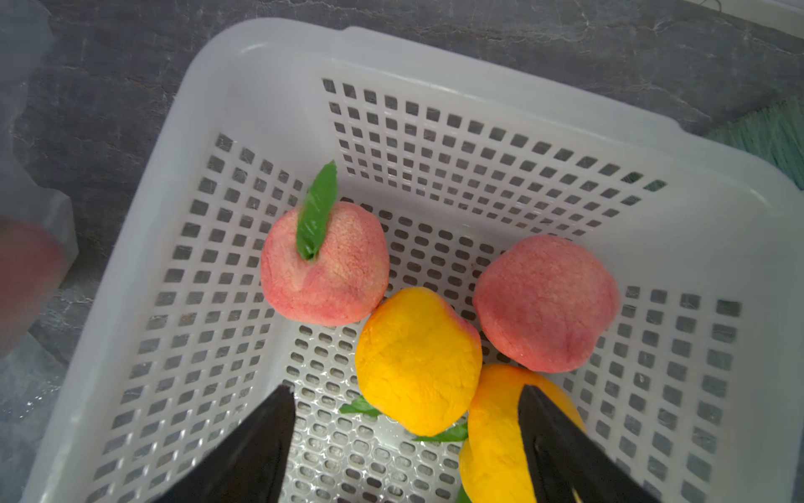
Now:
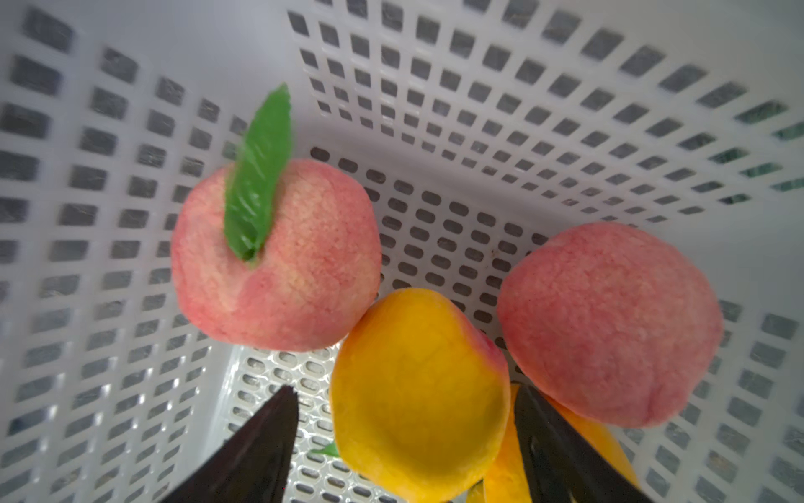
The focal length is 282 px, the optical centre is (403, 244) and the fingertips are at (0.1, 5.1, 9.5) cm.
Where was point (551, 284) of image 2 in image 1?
[500, 273]
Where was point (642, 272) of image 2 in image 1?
[553, 259]
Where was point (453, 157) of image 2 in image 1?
[438, 198]
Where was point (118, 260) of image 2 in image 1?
[228, 265]
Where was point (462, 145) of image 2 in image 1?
[442, 190]
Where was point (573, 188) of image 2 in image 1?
[519, 214]
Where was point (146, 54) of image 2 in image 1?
[256, 146]
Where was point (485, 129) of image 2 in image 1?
[454, 180]
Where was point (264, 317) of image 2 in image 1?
[319, 291]
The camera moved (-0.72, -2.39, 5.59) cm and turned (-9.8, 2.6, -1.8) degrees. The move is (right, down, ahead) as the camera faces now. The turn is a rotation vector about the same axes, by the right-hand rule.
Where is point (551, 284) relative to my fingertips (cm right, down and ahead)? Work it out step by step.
Same point in image 1: (500, 273)
Lens distortion: small
Without the rotation = (500, 273) rotated by (9.8, -2.6, 1.8) degrees = (485, 227)
Parallax in x = 485 − 551 = -66 px
Pixels from centre = 485 − 403 = 82 px
Depth = (focal length × move right − pixels from centre × move ahead) / parallax = (282 × (-0.72) − 82 × 5.59) / (-66) = (-203.04 − 458.38) / (-66) = -661.42 / (-66) = 10.0 cm
Right of the camera = (x − centre x) × depth / focal length = (551 − 403) × 10.0 / 282 = 5.2 cm
Down from the camera = (y − centre y) × depth / focal length = (284 − 244) × 10.0 / 282 = 1.4 cm
From the fingertips = (right, down, depth) − fingertips = (5.2, 1.4, 10.0) − (0.1, 5.1, 9.5) = (5.1, -3.7, 0.5) cm
Would the fingertips close on that exact spot? no
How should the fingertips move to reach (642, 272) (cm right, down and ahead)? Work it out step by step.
Same point in image 1: (553, 259)
Lens distortion: small
Without the rotation = (553, 259) rotated by (9.8, -2.6, 1.8) degrees = (538, 215)
Parallax in x = 538 − 642 = -104 px
Pixels from centre = 538 − 403 = 135 px
Depth = (focal length × move right − pixels from centre × move ahead) / parallax = (282 × (-0.72) − 135 × 5.59) / (-104) = (-203.04 − 754.65) / (-104) = -957.69 / (-104) = 9.2 cm
Right of the camera = (x − centre x) × depth / focal length = (642 − 403) × 9.2 / 282 = 7.8 cm
Down from the camera = (y − centre y) × depth / focal length = (272 − 244) × 9.2 / 282 = 0.9 cm
From the fingertips = (right, down, depth) − fingertips = (7.8, 0.9, 9.2) − (0.1, 5.1, 9.5) = (7.7, -4.2, -0.3) cm
Would the fingertips close on that exact spot? no
